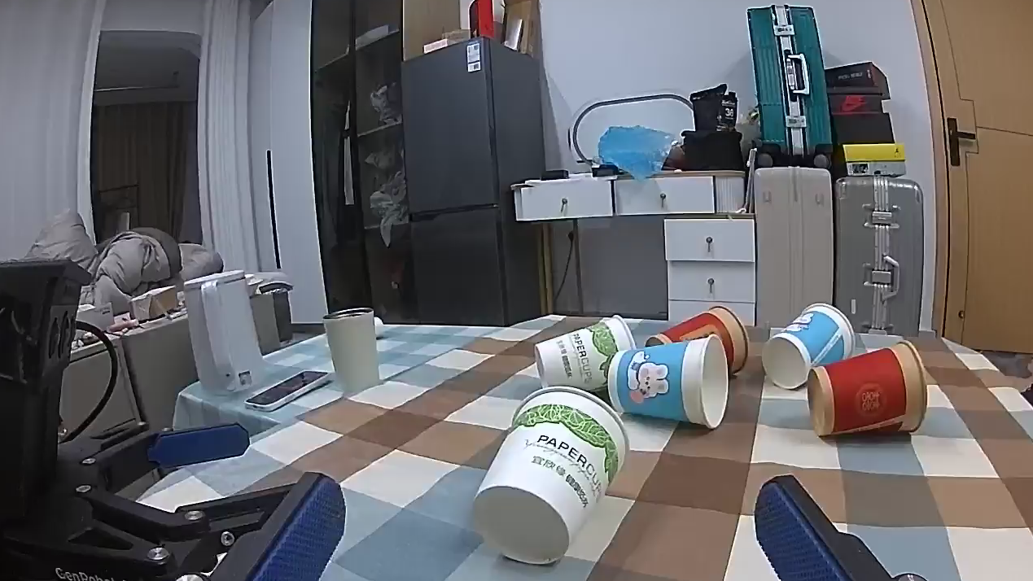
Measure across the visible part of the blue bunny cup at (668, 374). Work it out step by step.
Real size ~ 5.9 cm
Edges: (664, 418), (672, 344)
Apparent size = sqrt((672 - 664)**2 + (418 - 344)**2) = 74 px
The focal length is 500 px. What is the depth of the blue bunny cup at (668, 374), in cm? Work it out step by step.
Distance from the camera = focal length * real size / apparent size = 500 * 5.9 / 74 = 39.9 cm
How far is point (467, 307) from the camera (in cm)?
231.7
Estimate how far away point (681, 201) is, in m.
1.818
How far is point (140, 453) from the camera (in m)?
0.176
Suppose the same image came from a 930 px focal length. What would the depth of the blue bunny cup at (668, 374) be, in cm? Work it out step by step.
Distance from the camera = focal length * real size / apparent size = 930 * 5.9 / 74 = 74.1 cm
